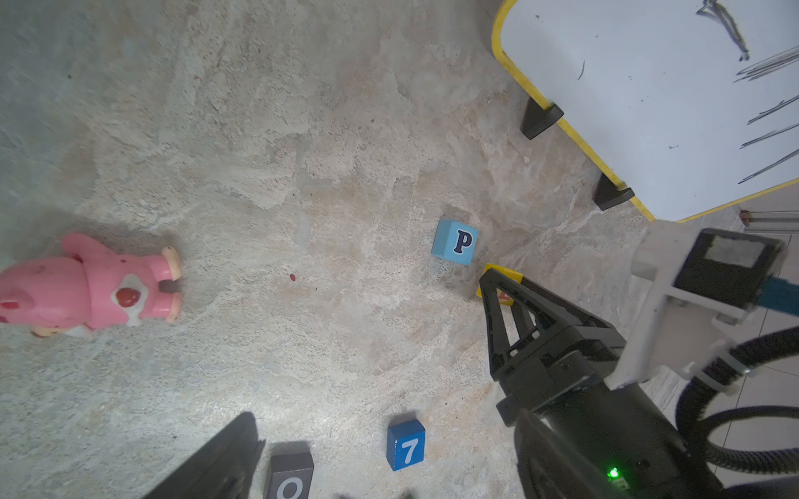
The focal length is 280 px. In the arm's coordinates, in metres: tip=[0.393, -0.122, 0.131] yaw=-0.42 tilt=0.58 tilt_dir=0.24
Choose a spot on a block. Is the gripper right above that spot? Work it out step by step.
Block: pixel (406, 433)
Where the gripper would land: (313, 319)
Gap right in the picture ≈ 0.070 m
Gap up in the picture ≈ -0.099 m
Picture right, in the arm's axes = (cos(yaw), sin(yaw)) = (cos(-0.42), sin(-0.42)) = (0.913, -0.408)
Picture up, in the arm's axes = (-sin(yaw), cos(yaw)) = (0.408, 0.913)
Move = gap right × picture right + gap up × picture up = 0.070 × (0.913, -0.408) + (-0.099) × (0.408, 0.913) = (0.024, -0.119) m
Goal = tip + move = (0.393, -0.122) + (0.024, -0.119) = (0.417, -0.241) m
Length of the move = √(0.024² + (-0.119)²) = 0.121 m
Lined up (within 0.02 m)? 0.121 ≥ 0.02, so no
